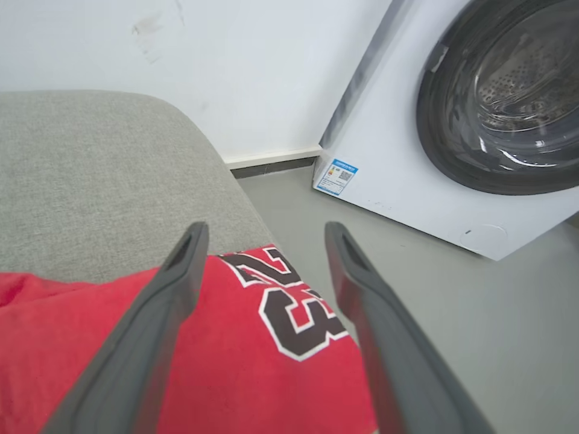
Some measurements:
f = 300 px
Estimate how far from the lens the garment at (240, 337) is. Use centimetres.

15 centimetres.

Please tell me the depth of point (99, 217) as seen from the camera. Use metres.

0.20 metres.

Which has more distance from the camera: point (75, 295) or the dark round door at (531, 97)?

The dark round door at (531, 97).

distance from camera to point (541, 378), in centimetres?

68 centimetres.

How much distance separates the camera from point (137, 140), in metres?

0.28 metres.

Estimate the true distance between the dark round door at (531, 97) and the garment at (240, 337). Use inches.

28 inches.

